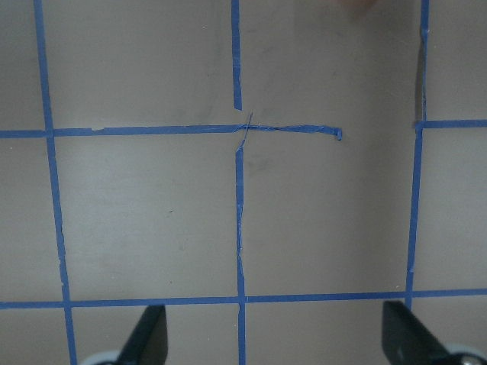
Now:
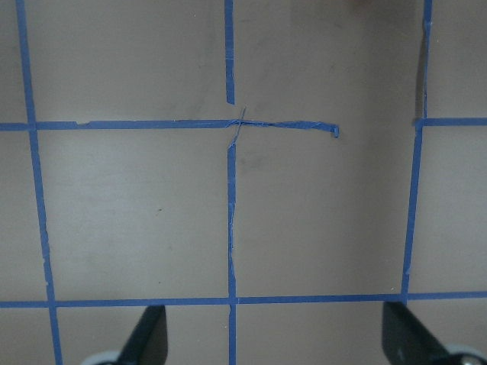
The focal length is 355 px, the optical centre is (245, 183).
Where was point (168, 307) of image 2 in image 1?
[177, 306]
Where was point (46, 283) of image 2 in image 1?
[61, 284]
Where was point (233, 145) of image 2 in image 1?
[240, 149]
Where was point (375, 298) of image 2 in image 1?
[380, 295]
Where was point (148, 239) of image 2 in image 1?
[159, 240]
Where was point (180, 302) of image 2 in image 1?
[191, 301]
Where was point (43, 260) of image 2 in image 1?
[59, 262]
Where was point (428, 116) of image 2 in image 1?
[428, 119]
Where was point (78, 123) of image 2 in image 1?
[93, 129]
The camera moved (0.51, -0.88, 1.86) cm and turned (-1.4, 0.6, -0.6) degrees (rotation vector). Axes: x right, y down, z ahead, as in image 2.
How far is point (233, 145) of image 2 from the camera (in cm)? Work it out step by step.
In image 1: (240, 149)
Lens distortion: small
With the camera's turn undone = (240, 149) rotated by (1.4, -0.6, 0.6) degrees = (237, 140)
Disparity in y = 140 - 145 = -5 px, too small to triangulate
Depth ~ 44.7 cm
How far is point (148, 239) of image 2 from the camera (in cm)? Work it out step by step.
In image 1: (159, 240)
Lens distortion: small
With the camera's turn undone = (159, 240) rotated by (1.4, -0.6, 0.6) degrees = (155, 230)
Disparity in y = 230 - 239 = -9 px, too small to triangulate
Depth ~ 46.7 cm
